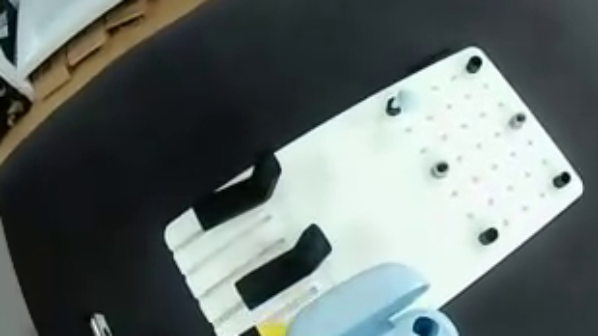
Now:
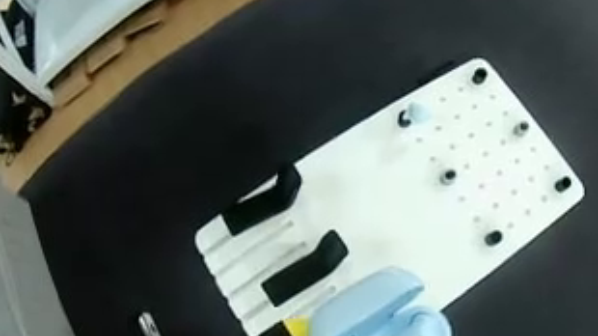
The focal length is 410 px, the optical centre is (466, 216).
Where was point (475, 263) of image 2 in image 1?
[469, 262]
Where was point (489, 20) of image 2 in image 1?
[482, 9]
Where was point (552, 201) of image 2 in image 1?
[550, 197]
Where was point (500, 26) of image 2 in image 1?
[495, 15]
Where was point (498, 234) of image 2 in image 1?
[494, 232]
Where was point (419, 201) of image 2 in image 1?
[409, 195]
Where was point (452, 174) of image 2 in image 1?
[444, 167]
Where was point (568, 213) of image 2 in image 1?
[566, 210]
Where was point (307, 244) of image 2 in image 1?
[286, 240]
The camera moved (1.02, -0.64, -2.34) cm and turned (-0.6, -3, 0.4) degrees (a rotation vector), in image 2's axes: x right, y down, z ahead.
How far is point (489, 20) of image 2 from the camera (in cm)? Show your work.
Match in image 1: (482, 9)
Lens distortion: too large to triangulate
Depth ≈ 38.2 cm
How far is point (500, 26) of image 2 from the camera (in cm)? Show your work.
Match in image 1: (495, 15)
Lens distortion: too large to triangulate
Depth ≈ 38.3 cm
